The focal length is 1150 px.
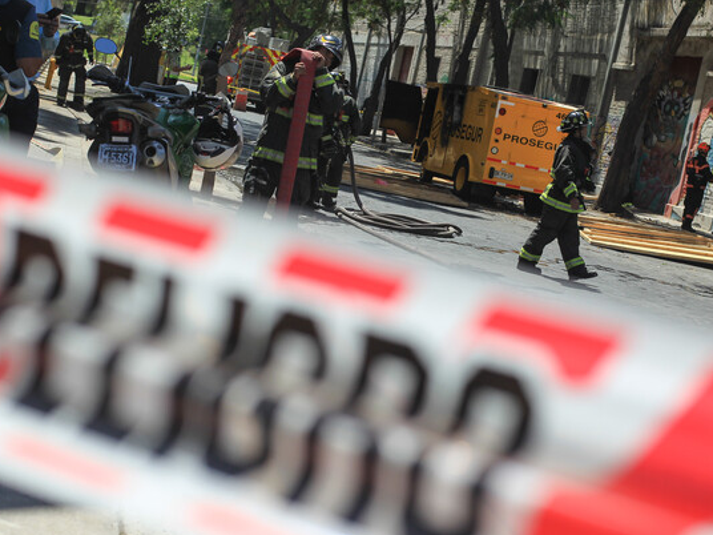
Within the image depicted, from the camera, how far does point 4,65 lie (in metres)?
6.63

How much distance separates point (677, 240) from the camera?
19643mm

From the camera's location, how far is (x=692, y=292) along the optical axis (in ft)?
44.3

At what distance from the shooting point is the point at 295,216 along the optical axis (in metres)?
9.35

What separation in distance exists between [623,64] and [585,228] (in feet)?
42.9

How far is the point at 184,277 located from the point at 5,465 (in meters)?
0.47

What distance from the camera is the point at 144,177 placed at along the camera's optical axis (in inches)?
311

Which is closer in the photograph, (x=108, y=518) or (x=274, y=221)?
(x=108, y=518)

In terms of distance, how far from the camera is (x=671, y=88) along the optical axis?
94.0ft

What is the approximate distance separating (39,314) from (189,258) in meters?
0.30

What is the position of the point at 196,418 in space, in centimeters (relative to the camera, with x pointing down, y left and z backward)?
(25, 26, -189)

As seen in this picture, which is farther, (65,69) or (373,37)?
(373,37)

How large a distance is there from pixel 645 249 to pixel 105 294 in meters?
15.9

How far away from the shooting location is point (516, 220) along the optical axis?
1930cm

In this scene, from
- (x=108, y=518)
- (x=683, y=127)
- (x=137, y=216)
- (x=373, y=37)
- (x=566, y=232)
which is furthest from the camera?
(x=373, y=37)

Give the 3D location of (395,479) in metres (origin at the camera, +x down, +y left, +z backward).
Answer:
(0.32, -0.06, -1.73)

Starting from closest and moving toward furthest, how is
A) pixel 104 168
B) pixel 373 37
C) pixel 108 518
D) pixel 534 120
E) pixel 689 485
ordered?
pixel 689 485
pixel 108 518
pixel 104 168
pixel 534 120
pixel 373 37

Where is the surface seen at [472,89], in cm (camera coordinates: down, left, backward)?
(-330, -217, -2147)

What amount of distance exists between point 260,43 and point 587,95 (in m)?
13.6

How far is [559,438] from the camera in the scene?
5.33ft

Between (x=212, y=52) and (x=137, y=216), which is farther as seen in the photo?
(x=212, y=52)

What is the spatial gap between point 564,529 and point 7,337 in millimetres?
1015

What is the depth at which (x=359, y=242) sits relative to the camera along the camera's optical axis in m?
11.8
